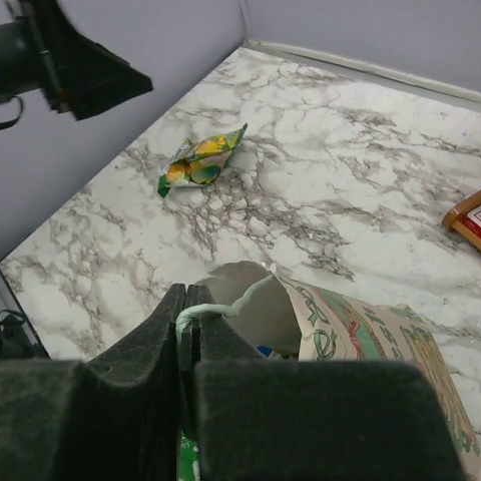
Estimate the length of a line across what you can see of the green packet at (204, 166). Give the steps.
True span: about 7.3 cm
Edge pixels: (198, 142), (209, 183)
Span in the image = sqrt((209 - 198)^2 + (183 - 142)^2) = 42 px
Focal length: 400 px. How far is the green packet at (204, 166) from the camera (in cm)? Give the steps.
Depth = focal length * true span / span in the image = 400 * 7.3 / 42 = 69.5 cm
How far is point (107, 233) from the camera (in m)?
0.713
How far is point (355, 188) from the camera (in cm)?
57.5
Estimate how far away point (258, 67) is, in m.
0.821
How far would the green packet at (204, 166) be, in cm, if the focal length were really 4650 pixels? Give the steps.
Depth = focal length * true span / span in the image = 4650 * 7.3 / 42 = 808.2 cm
